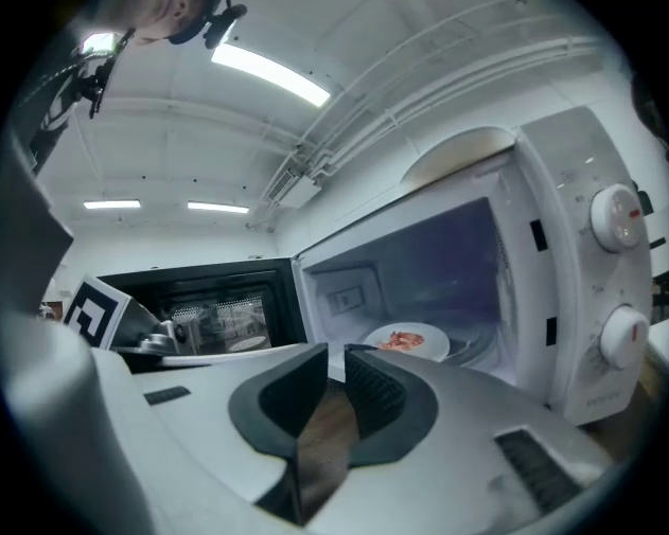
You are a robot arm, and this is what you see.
### How far into the scene is the point at (x=432, y=341), counting from the camera?
0.20m.

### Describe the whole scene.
A gripper with dark fingertips is in front of a white microwave with two round knobs. Inside the microwave is a white plate with some reddish food on it. Behind it are white walls and a ceiling with bright strip lights and pipes.

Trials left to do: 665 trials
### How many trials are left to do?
665 trials

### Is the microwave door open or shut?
Open

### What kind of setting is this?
It is an indoor room with white walls, exposed pipes and bright strip lights on the ceiling.

